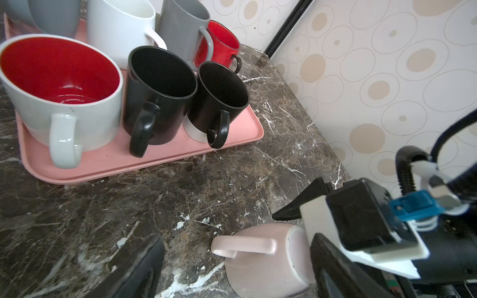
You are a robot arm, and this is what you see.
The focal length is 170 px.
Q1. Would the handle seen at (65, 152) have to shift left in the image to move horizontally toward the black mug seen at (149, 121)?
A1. no

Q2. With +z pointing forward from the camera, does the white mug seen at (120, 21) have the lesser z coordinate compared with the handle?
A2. no

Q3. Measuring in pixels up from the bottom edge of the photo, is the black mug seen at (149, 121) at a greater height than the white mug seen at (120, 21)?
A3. no

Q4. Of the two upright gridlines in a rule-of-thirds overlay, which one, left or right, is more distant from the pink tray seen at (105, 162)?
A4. right

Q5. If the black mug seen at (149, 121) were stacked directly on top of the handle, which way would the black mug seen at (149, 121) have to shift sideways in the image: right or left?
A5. left

